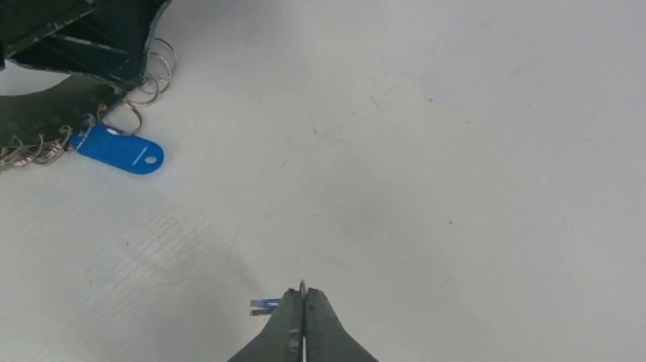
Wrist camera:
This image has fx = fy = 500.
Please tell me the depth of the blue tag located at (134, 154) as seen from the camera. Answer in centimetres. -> It's about 25.6 cm away.
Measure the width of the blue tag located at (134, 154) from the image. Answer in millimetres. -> 17 mm wide.
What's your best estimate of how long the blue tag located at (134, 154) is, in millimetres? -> around 40 mm
